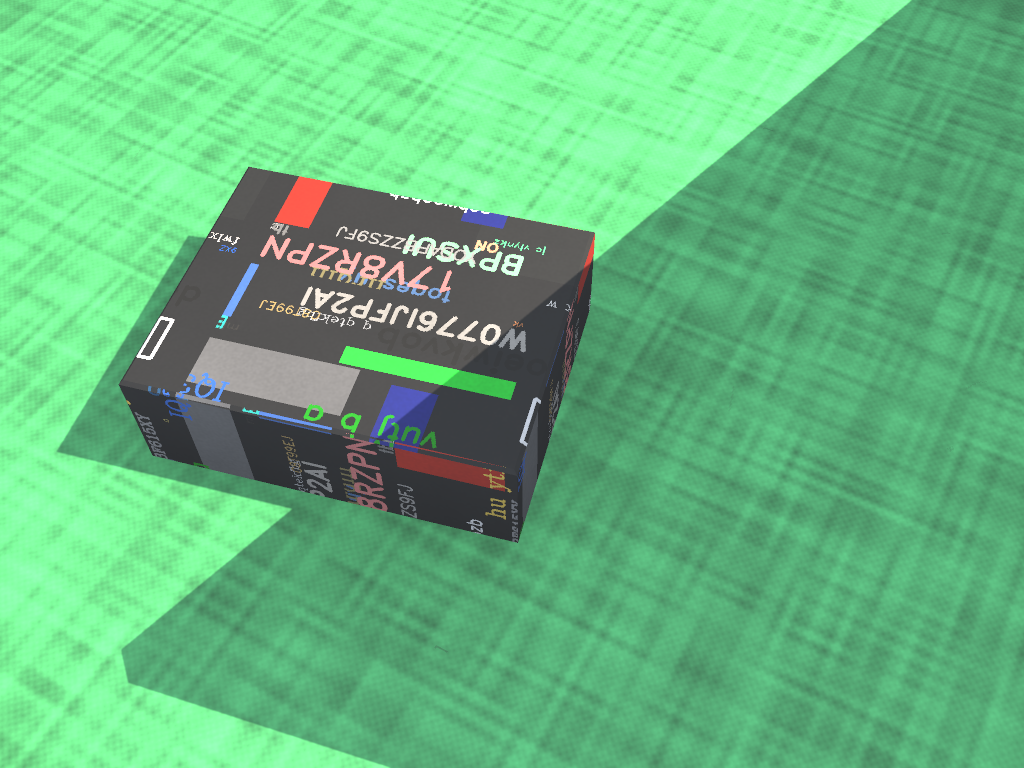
[INFO] the box located at <369, 350> distance from lens (metres): 0.234
[INFO] the spot at <318, 73> distance from viewpoint (metres): 0.330
[INFO] foreground pick, the spot at <869, 42> vs the spot at <348, 545>: spot at <348, 545>
[INFO] 3D distance between the box located at <369, 350> and the spot at <475, 403> (metres): 0.026
[INFO] lens-to-spot at <525, 425> distance (metres): 0.222
[INFO] the spot at <318, 73> → the spot at <869, 42> length (metres): 0.161
[INFO] camera-to-spot at <296, 233> distance (metres): 0.253
[INFO] true distance the spot at <348, 545> to the spot at <296, 233> (metres): 0.070
